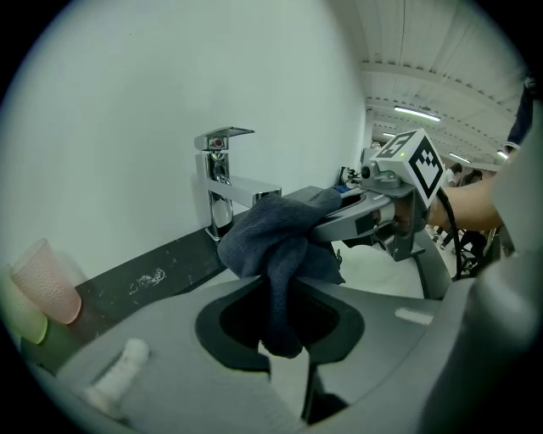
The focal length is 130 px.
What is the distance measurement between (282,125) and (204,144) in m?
0.308

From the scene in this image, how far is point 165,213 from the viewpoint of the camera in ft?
0.628

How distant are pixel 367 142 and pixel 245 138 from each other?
4545mm

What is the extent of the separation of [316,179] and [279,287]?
2.331 ft

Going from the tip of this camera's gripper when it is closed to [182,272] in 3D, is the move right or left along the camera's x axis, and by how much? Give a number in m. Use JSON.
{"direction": "left", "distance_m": 0.137}

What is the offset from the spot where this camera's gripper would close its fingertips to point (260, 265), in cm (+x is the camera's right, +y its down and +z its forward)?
(-1.8, -1.0, -0.4)

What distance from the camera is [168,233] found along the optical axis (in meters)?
0.205

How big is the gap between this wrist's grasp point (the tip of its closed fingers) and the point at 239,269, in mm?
39

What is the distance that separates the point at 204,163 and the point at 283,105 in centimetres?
34.7

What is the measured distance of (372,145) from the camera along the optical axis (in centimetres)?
334.6

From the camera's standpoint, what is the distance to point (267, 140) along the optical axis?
0.333 meters

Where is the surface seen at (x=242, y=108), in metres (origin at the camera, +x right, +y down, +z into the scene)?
(-0.070, -0.245, 0.236)

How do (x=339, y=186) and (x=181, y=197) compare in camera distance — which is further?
(x=339, y=186)

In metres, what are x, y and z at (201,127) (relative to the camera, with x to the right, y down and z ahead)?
(-0.131, -0.163, 0.190)

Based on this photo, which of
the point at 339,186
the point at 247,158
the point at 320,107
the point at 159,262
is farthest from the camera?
the point at 339,186

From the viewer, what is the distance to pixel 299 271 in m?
0.103

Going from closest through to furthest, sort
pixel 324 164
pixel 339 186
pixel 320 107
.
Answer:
pixel 320 107 < pixel 324 164 < pixel 339 186

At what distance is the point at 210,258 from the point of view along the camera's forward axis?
0.595 ft

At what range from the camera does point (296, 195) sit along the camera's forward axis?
0.483 m

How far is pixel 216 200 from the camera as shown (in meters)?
0.189

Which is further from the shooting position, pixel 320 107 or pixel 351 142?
pixel 351 142

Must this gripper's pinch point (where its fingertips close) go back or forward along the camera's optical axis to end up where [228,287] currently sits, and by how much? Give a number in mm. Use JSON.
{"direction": "back", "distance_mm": 32}

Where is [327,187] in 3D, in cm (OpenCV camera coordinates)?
(42.2, -21.8, 94.3)

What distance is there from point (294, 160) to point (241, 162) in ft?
0.854

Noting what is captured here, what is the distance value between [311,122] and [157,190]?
61.5 centimetres

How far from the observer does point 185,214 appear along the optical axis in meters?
0.225

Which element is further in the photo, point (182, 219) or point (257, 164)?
point (257, 164)
